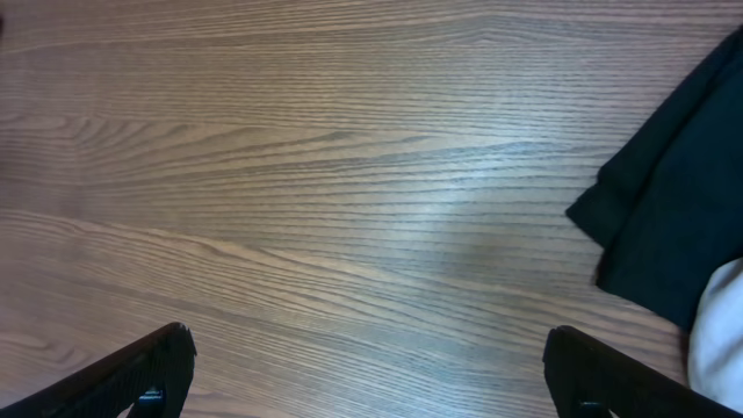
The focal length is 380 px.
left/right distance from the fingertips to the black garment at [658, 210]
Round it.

Right 20 centimeters

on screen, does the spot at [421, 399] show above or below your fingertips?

Below

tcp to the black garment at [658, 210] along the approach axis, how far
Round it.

About 16 centimeters

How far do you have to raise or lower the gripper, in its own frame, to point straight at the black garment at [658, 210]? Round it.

Down 4 centimeters

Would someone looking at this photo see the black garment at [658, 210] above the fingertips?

Yes

